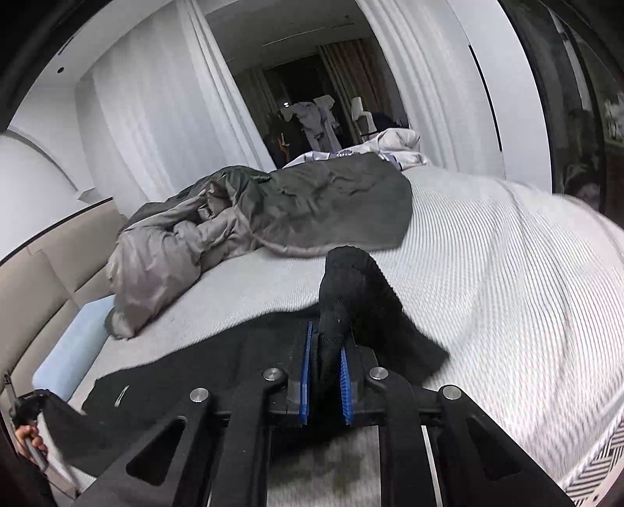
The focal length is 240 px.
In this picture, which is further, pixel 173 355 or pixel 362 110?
pixel 362 110

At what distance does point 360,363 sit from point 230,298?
615mm

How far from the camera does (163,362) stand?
462 mm

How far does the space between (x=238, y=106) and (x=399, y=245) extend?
5.673 feet

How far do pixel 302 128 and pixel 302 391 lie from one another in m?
4.194

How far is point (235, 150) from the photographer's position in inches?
63.94

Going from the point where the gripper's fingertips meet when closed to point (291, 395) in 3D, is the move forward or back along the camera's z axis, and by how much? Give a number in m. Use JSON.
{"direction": "back", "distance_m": 0.057}

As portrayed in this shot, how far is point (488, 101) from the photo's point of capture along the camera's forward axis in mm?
1156

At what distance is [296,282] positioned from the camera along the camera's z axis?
57.7 cm

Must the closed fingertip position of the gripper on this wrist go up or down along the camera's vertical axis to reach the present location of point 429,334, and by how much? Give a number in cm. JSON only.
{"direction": "down", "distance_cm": 5.4}

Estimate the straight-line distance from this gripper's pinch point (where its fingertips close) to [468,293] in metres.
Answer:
0.291

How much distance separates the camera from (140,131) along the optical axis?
138.7cm

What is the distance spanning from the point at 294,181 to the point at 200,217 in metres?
0.443

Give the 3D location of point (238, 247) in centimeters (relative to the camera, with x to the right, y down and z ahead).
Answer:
(-33.0, -7.6, 93.3)

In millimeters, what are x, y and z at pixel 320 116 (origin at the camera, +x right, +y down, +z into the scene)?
(16, -2520, 3460)

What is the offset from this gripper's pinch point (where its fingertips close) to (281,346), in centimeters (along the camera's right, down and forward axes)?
(-6.2, 9.0, 23.6)

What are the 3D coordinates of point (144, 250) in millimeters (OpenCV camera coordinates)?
(-603, -57, 668)

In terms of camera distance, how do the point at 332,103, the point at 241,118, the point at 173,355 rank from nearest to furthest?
the point at 173,355
the point at 241,118
the point at 332,103

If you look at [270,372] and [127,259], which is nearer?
[270,372]

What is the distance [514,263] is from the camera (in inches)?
11.95

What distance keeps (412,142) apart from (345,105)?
330.6 cm

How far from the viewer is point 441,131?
5.122 feet

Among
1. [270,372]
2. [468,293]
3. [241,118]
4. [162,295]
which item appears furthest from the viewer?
[241,118]

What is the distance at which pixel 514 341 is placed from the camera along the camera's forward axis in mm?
203

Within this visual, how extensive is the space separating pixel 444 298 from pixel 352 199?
53.3 centimetres

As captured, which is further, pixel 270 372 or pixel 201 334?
pixel 201 334

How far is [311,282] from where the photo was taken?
54.9cm
